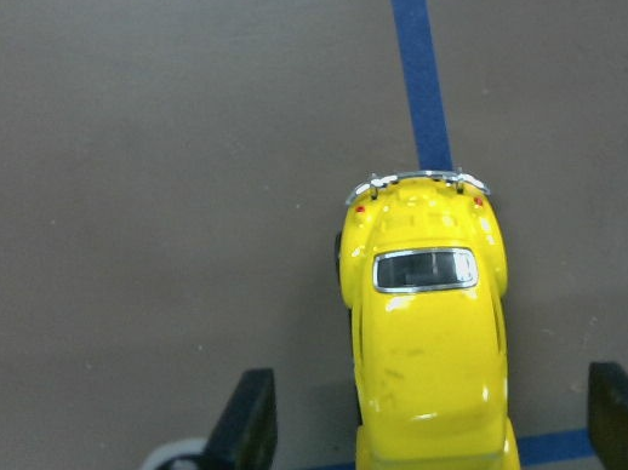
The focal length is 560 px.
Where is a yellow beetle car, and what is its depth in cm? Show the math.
Pixel: (423, 273)
Edges: (352, 327), (504, 318)
Span in pixels = √((504 - 352)² + (327 - 318)²) = 152 px
True span ≈ 3.9 cm
Depth = focal length · true span / span in pixels = 560 · 3.9 / 152 = 14.4 cm
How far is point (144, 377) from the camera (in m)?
0.18
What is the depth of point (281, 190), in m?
0.17
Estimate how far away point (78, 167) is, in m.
0.17
